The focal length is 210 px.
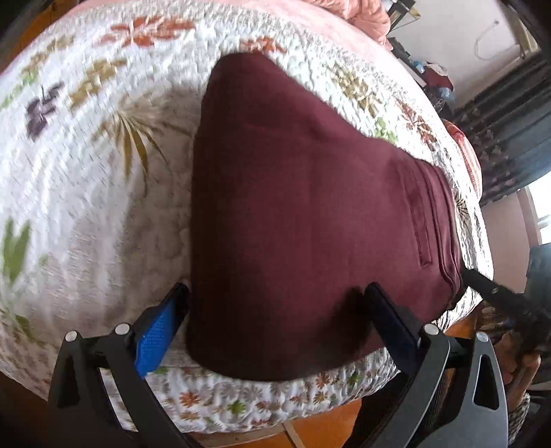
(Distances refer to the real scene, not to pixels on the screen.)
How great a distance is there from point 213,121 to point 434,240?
0.22 m

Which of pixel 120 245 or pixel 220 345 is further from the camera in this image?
pixel 120 245

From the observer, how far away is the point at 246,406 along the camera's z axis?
0.11 m

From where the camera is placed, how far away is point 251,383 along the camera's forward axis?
0.11m

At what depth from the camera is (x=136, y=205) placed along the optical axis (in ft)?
0.41

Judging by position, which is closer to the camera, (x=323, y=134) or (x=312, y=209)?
(x=312, y=209)

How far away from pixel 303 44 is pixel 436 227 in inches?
15.37

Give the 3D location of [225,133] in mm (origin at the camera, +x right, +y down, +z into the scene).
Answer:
(-28, -50, 109)

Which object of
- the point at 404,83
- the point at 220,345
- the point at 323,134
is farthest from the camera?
the point at 404,83

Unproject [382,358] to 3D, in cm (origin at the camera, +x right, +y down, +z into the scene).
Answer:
(10.2, 12.9, 15.6)

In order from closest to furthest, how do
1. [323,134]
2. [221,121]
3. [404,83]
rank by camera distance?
[221,121], [323,134], [404,83]

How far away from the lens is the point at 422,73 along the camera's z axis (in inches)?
47.45

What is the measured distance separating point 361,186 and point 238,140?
0.295ft

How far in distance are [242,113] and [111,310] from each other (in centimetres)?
14.7

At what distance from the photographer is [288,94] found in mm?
131

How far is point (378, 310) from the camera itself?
94 mm

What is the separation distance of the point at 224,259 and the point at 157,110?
0.15 meters

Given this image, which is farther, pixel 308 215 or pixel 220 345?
pixel 308 215

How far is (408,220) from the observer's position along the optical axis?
0.548 ft

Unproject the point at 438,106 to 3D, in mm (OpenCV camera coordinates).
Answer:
(1788, -1303, 1552)

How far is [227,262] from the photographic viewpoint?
0.303 feet

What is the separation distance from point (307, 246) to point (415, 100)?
0.75 m

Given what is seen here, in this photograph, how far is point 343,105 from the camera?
0.883ft
